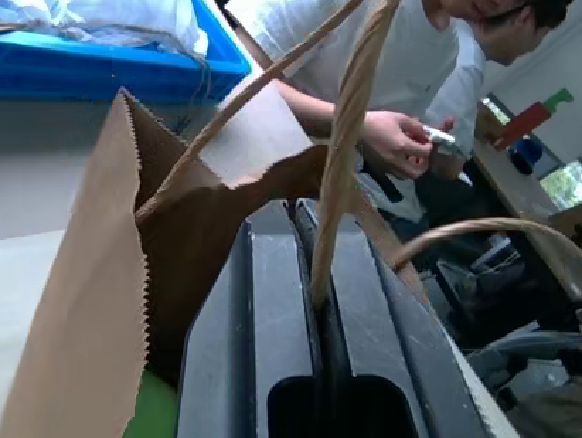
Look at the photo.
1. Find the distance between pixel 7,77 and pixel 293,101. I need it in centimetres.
55.9 centimeters
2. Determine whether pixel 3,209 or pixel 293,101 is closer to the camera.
Pixel 3,209
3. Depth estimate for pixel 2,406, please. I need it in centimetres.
24.2 centimeters
